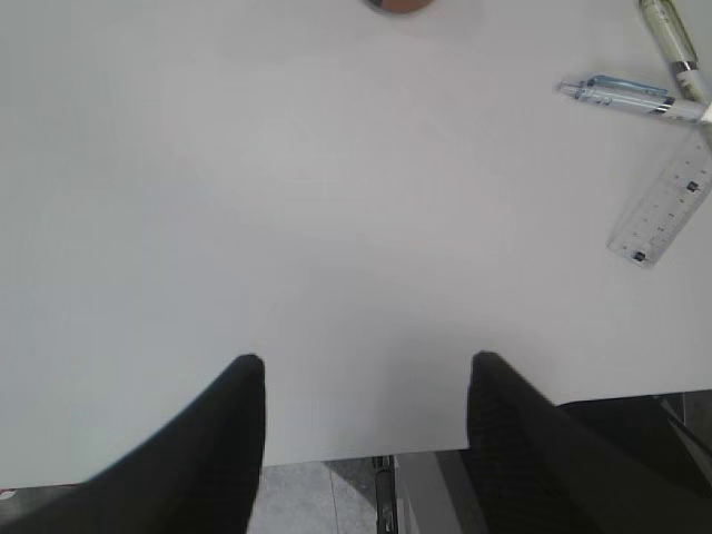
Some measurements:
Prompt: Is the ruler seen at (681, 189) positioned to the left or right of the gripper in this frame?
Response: right

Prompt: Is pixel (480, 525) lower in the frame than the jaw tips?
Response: yes

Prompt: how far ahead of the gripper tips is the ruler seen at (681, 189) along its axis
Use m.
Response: 0.225 meters

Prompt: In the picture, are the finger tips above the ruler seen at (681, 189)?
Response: no

